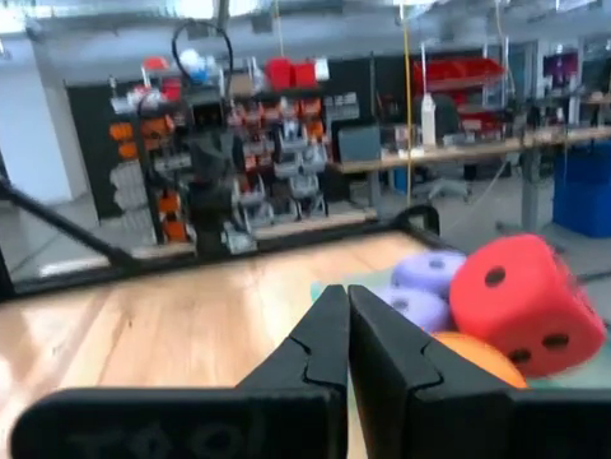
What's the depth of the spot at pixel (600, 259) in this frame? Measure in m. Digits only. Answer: 2.535
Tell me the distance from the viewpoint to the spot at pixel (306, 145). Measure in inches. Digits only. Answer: 90.2
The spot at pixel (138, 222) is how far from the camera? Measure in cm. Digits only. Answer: 270.5
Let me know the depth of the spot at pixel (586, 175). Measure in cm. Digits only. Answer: 289.5
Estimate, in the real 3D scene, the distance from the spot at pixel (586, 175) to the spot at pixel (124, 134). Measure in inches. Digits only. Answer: 122.5
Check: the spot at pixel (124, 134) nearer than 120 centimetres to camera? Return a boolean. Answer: False
